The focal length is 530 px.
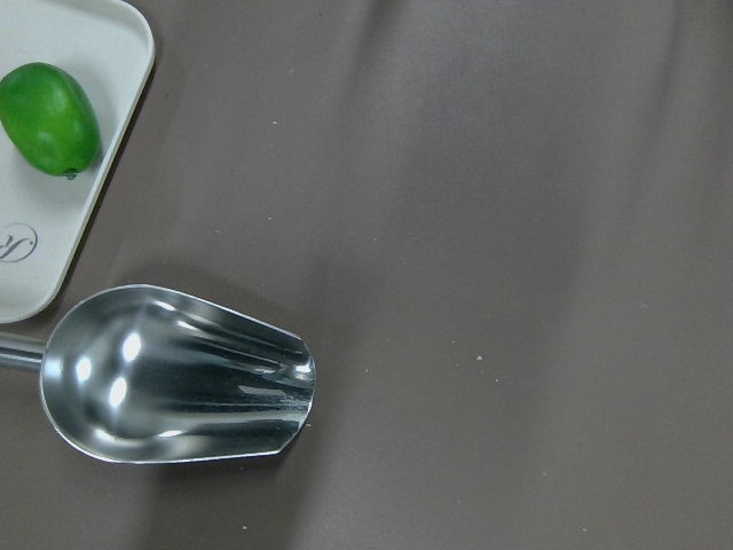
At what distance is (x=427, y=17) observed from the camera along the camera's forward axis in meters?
0.357

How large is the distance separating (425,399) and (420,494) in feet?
0.188

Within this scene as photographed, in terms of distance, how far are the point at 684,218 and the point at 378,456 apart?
0.814 feet

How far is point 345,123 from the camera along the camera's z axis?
1.147 ft

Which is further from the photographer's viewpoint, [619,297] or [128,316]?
[619,297]

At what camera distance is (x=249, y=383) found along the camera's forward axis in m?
0.321

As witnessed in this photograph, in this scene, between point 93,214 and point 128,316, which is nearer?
point 128,316

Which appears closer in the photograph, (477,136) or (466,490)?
(466,490)

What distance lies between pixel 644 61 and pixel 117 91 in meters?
0.351

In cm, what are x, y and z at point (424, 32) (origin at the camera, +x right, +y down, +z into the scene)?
(3.8, -16.2, 35.6)

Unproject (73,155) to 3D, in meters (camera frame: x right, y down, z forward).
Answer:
(-0.175, -0.070, 0.315)

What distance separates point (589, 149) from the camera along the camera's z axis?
0.347m

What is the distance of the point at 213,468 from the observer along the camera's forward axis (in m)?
0.326

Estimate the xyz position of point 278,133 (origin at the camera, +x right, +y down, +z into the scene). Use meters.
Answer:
(-0.059, -0.092, 0.349)

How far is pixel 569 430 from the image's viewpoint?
0.328m

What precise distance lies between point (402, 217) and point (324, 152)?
66 millimetres

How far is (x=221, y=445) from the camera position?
1.034 feet

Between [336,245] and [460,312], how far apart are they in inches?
3.55

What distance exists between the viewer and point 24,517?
32.3 centimetres

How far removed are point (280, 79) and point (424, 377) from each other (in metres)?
0.217

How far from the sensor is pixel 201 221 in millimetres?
343
